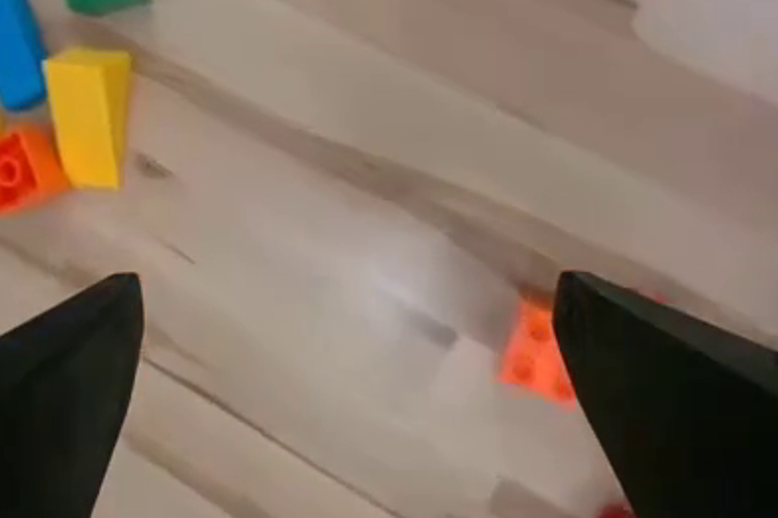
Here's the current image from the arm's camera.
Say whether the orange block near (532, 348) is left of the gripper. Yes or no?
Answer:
no
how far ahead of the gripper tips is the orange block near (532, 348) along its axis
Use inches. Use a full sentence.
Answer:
In the gripper's forward direction, the gap from the tips to the orange block near (532, 348) measures 4.4 in.
